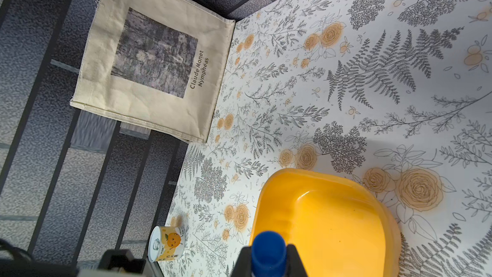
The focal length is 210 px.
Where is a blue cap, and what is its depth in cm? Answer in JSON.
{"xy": [267, 244], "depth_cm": 8.2}
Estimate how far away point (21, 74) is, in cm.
48.2
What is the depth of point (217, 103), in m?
0.588
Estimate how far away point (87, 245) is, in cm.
58.4
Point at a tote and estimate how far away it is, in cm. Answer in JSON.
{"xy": [158, 42], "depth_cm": 54.0}
